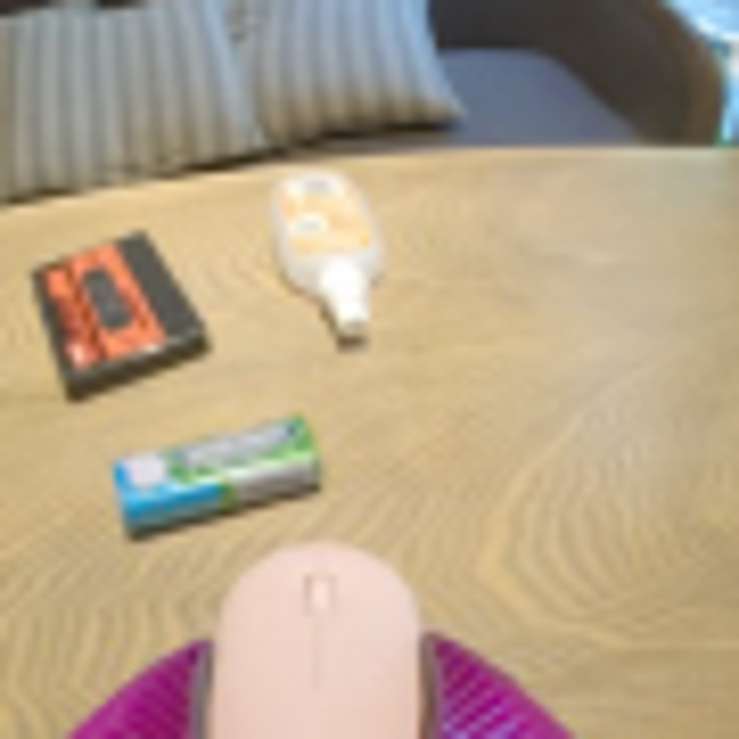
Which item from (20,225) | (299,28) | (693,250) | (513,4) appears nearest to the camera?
(693,250)

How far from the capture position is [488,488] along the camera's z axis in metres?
0.295

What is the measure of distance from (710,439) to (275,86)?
0.912 m

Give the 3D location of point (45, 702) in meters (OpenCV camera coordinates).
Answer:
(-0.113, 0.119, 0.217)

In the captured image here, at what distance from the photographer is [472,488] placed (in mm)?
295

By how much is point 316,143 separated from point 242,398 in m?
0.774

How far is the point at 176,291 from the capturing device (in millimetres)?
373

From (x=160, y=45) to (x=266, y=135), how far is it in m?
0.258

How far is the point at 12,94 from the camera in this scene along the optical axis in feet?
3.210

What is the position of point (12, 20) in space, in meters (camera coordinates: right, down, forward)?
(-0.631, -0.639, 1.071)

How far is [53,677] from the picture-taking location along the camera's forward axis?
22.5 centimetres

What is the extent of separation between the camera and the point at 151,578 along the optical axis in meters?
0.260

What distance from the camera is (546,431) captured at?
319 millimetres

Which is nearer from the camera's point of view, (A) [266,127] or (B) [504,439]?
(B) [504,439]

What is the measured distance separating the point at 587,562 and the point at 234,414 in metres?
0.169

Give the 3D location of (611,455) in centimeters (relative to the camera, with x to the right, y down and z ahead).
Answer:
(10.9, 3.8, 30.7)

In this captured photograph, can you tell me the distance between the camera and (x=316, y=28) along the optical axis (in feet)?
3.589

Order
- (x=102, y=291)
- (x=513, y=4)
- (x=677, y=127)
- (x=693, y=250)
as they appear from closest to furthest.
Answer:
(x=102, y=291)
(x=693, y=250)
(x=677, y=127)
(x=513, y=4)

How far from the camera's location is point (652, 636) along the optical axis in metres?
0.240

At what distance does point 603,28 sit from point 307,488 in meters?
1.114

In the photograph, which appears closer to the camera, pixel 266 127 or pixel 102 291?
pixel 102 291

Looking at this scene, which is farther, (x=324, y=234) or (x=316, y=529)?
(x=324, y=234)

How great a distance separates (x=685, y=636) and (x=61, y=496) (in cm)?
26.2
